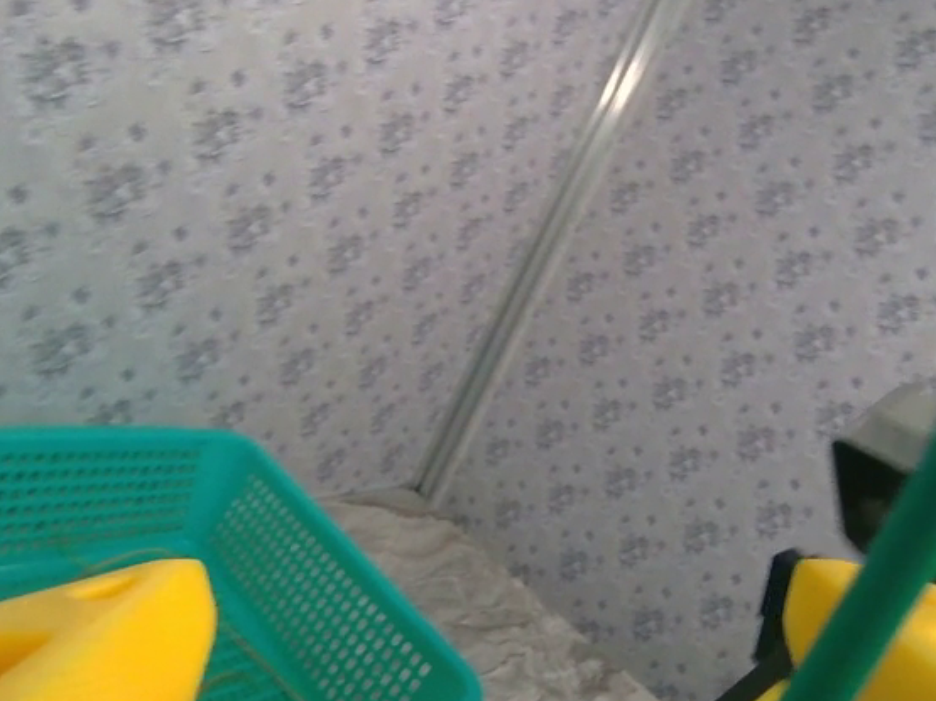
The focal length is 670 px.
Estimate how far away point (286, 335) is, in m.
0.664
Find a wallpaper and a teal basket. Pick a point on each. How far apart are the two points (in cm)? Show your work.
Wallpaper: pixel (786, 225), depth ≈ 75.7 cm
Teal basket: pixel (43, 507), depth ≈ 50.3 cm
Difference in the image plane ≈ 73.3 cm
Depth difference = 75.7 - 50.3 = 25.4 cm
Total distance = sqrt(difference in the image plane^2 + depth difference^2) = sqrt(73.3^2 + 25.4^2) = 77.6 cm
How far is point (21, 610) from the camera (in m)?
0.075
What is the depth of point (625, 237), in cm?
86.1
